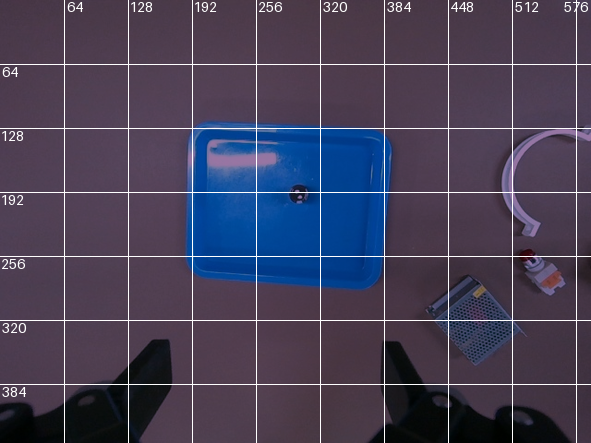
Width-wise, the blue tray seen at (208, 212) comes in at 334 mm.
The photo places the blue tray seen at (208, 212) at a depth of 632 mm.
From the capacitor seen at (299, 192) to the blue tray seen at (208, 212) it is 174 mm.
